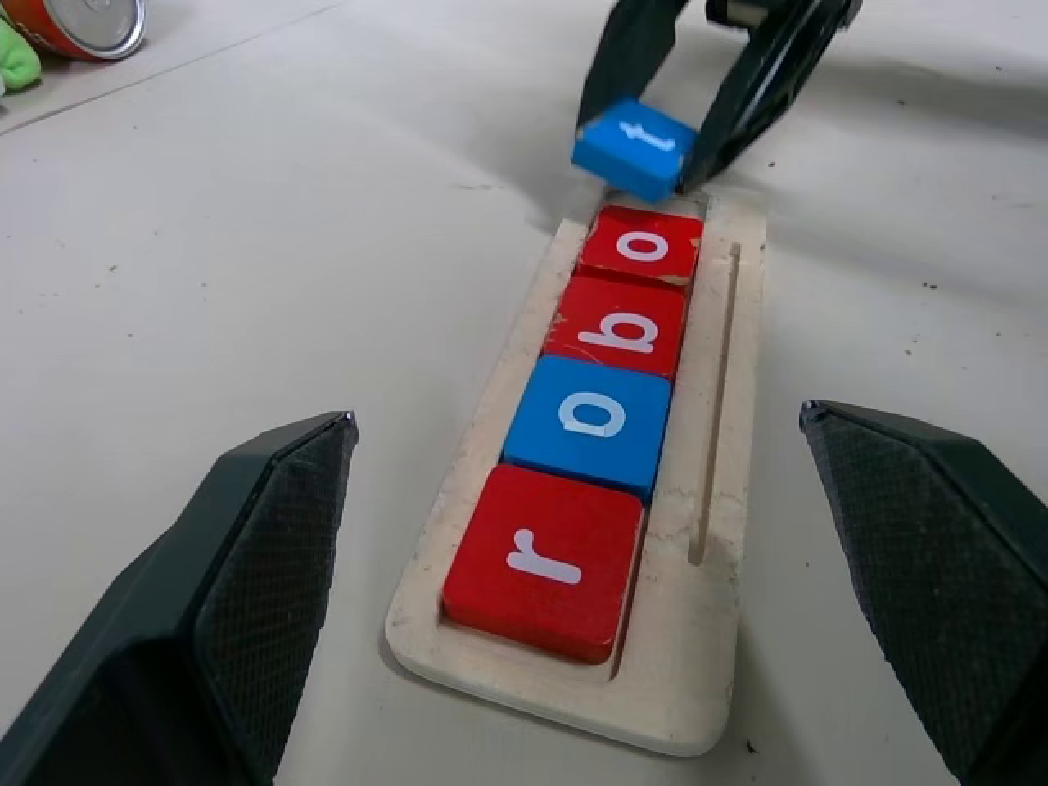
- Does the width of the small blue block located at [591, 421] exceed 5 cm? Answer in JSON.
- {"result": false}
- How far does the small blue block located at [591, 421] lie from the point of view of this shot (centimeters)? Answer in JSON.
- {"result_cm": 13.8}
